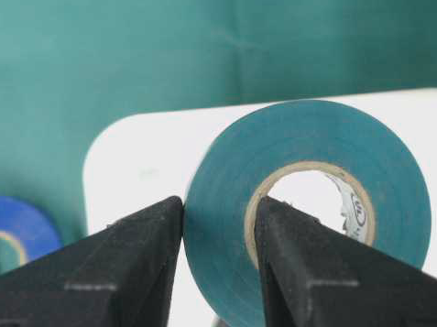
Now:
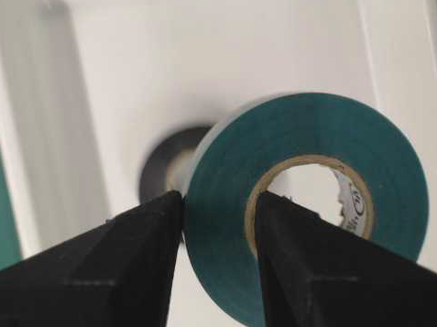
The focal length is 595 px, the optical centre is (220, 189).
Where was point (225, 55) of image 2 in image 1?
hidden
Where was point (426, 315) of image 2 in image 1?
on the gripper
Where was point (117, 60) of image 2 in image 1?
hidden
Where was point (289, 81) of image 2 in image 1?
hidden
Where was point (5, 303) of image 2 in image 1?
on the gripper
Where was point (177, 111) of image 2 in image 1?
hidden
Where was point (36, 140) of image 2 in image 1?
hidden
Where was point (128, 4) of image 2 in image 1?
hidden
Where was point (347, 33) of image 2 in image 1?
hidden
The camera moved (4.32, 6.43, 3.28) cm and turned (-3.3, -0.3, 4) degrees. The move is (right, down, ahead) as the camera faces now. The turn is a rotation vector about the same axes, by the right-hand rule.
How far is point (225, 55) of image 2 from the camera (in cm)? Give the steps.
Match in image 1: hidden, so can't triangulate
Depth by eye ≈ 32.5 cm
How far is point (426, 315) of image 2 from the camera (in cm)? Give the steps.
Match in image 1: it moves with the camera, so can't triangulate
Depth by eye ≈ 7.9 cm
